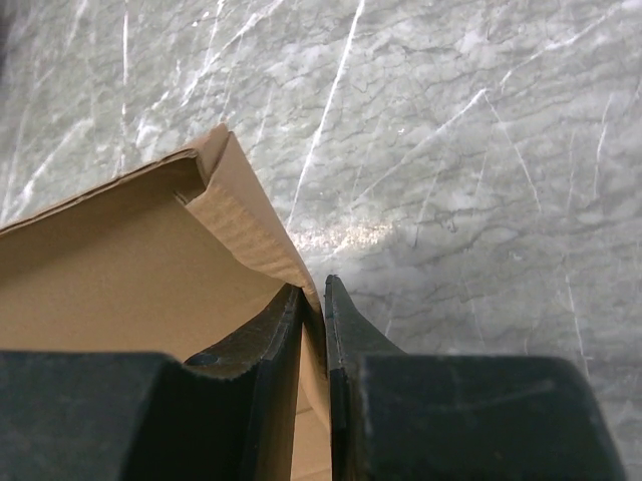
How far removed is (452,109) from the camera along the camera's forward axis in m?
0.21

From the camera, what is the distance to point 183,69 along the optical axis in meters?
0.28

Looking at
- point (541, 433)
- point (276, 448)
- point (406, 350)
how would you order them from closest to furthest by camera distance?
1. point (541, 433)
2. point (276, 448)
3. point (406, 350)

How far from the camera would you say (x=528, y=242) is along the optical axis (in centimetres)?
18.8

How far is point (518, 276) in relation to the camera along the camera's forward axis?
18.8 cm

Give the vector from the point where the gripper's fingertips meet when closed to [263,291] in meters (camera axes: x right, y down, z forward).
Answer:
(-0.020, 0.002, 0.005)

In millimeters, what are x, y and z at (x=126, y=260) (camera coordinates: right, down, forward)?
(-81, 9, 157)

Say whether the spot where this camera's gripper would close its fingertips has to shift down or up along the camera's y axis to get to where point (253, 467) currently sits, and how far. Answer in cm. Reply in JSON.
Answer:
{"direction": "down", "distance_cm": 2.2}

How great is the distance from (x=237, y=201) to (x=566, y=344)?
0.16 meters

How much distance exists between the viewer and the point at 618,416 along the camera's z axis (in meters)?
0.17

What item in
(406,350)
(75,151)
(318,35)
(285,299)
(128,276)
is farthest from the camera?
(75,151)

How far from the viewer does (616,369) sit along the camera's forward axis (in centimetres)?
16.9

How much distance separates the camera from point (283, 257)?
128 millimetres

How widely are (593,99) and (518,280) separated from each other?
0.301 feet

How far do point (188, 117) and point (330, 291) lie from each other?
20.6cm

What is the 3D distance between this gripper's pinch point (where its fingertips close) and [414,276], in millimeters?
76

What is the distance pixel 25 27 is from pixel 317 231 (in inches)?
14.18

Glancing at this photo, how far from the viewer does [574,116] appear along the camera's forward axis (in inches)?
7.30

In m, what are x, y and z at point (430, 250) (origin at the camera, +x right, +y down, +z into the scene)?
(0.053, 0.006, 0.204)

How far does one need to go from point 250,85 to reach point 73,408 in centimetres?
25.6

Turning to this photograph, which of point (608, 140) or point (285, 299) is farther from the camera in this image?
point (608, 140)

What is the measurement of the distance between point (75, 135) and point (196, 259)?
0.25m

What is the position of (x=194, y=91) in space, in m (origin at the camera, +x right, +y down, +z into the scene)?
(-0.095, -0.104, 0.276)

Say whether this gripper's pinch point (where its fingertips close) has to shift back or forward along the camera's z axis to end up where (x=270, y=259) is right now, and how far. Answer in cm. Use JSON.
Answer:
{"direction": "back", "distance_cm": 1.9}

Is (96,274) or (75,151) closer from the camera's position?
(96,274)

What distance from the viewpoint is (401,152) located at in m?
0.21

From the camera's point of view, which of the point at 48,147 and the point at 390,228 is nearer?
the point at 390,228
